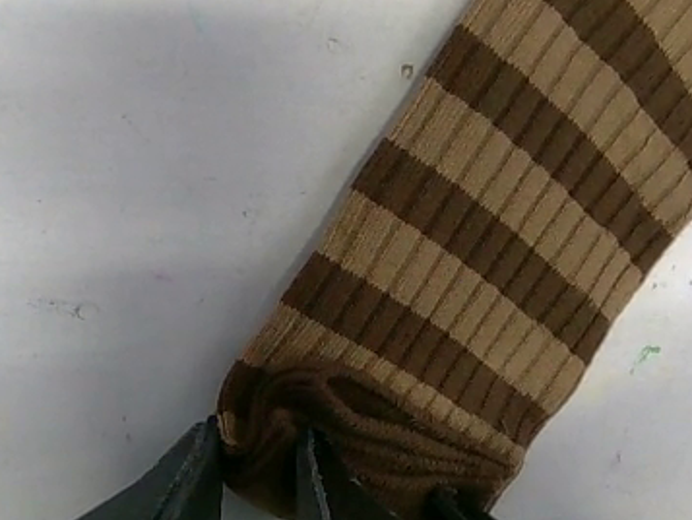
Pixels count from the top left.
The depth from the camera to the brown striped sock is 15.5cm.
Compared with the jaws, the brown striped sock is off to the right.
